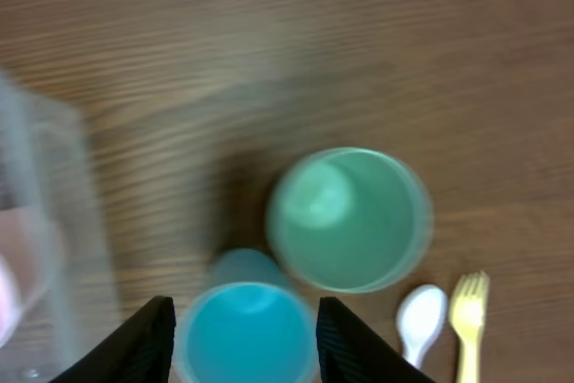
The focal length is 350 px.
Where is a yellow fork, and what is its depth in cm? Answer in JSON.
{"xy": [470, 296], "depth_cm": 26.6}
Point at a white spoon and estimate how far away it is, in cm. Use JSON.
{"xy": [423, 309], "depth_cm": 26.2}
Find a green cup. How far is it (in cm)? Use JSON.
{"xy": [350, 225], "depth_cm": 24.8}
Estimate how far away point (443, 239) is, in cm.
26.3
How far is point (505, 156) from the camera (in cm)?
25.3
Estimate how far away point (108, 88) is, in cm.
24.2
